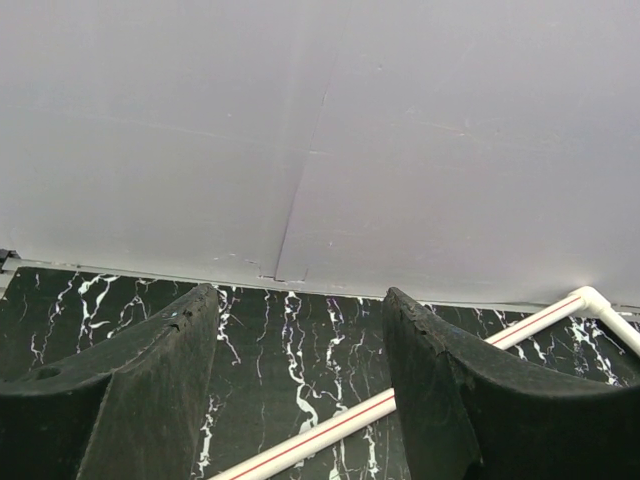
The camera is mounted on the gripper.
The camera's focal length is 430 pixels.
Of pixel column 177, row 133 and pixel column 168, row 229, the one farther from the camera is pixel column 168, row 229.
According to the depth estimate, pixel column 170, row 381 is ninety-five millimetres from the camera.
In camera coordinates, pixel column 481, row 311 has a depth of six hundred ninety millimetres.
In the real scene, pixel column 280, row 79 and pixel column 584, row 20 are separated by two hundred eighty-nine millimetres, point to point.
